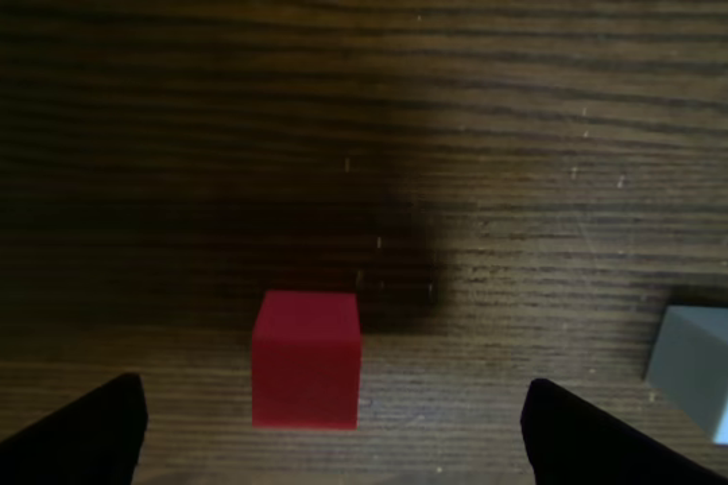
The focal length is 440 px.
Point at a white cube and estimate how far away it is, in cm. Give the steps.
Pixel: (708, 371)
Opposite edges: (708, 307), (708, 434)
Span in pixels = 434 − 307 = 127 px
Physical span ≈ 3.5 cm
Depth = focal length × physical span / span in pixels = 440 × 3.5 / 127 = 12.1 cm
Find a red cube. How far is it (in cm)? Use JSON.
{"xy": [306, 341], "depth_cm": 9.7}
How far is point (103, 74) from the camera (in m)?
0.11
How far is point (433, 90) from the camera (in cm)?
11.1
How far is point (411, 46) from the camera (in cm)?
10.8
